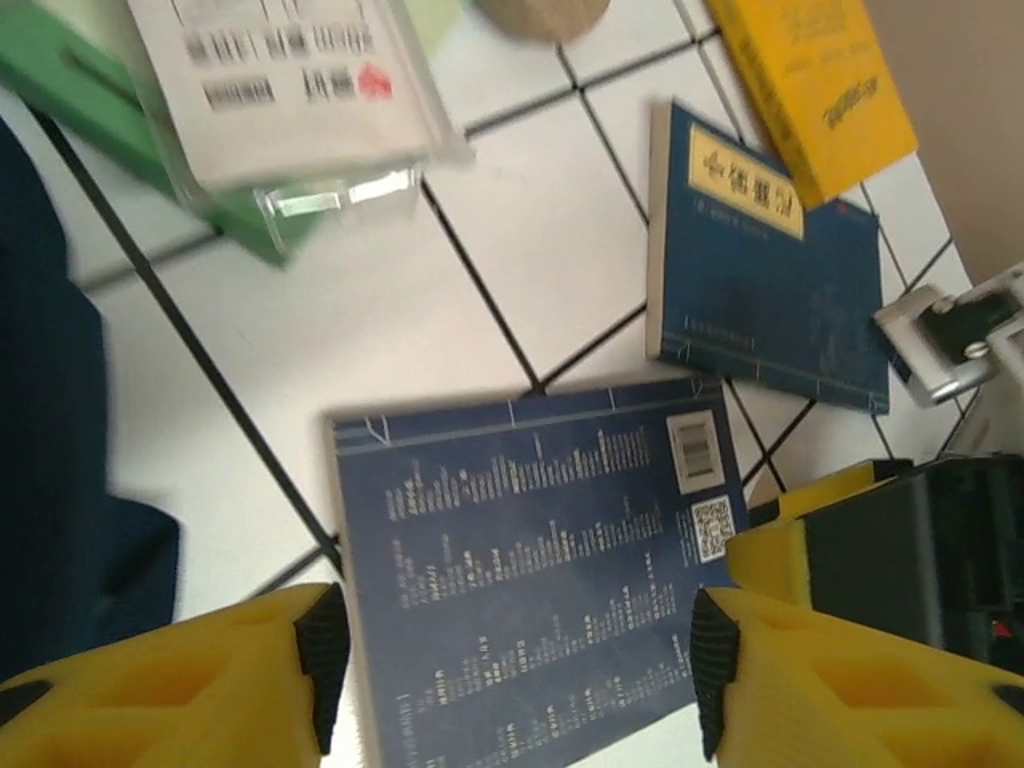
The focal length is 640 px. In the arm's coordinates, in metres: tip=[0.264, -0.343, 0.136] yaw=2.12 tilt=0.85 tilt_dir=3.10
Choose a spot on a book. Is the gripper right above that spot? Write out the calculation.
Book: at (532, 543)
Where the gripper would land: (301, 569)
Offset right in the picture ≈ 0.080 m
Offset up in the picture ≈ 0.008 m
Picture right, in the arm's axes = (cos(yaw), sin(yaw)) = (cos(2.12), sin(2.12)) = (-0.522, 0.853)
Picture up, in the arm's axes = (-sin(yaw), cos(yaw)) = (-0.853, -0.522)
Move = offset right · picture right + offset up · picture up = 0.080 · (-0.522, 0.853) + 0.008 · (-0.853, -0.522) = (-0.049, 0.064) m
Goal = tip + move = (0.264, -0.343) + (-0.049, 0.064) = (0.215, -0.279) m
Distance to move = √((-0.049)² + 0.064²) = 0.081 m
Lined up (within 0.02 m)? 0.081 ≥ 0.02, so no
